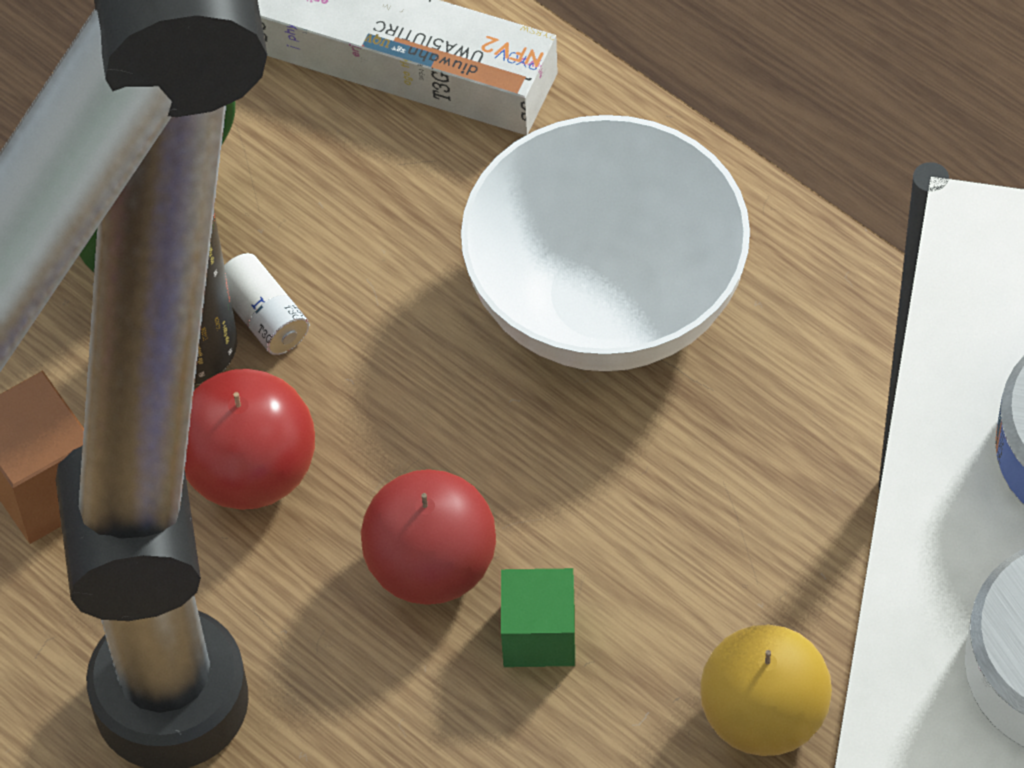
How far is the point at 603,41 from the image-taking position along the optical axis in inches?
119.98

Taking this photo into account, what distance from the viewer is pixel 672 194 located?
1827 millimetres

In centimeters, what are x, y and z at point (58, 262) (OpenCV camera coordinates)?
(-16.4, -4.4, 127.1)

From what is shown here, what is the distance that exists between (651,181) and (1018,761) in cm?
53.0

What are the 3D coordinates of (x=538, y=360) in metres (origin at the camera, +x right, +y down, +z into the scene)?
(0.014, -0.012, 1.806)

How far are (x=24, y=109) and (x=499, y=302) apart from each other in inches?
51.76

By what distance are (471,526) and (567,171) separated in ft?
0.756

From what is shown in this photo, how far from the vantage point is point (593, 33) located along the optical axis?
3.053 meters

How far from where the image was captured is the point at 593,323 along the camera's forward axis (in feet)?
5.945

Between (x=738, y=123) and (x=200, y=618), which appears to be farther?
(x=738, y=123)

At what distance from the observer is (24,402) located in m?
1.734

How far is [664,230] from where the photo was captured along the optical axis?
1.832 meters

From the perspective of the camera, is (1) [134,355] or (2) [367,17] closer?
(1) [134,355]

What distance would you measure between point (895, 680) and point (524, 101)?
21.46 inches

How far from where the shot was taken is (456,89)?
1870 mm

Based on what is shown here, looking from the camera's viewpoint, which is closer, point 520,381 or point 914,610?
point 914,610

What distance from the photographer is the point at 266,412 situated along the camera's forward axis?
172.1 cm
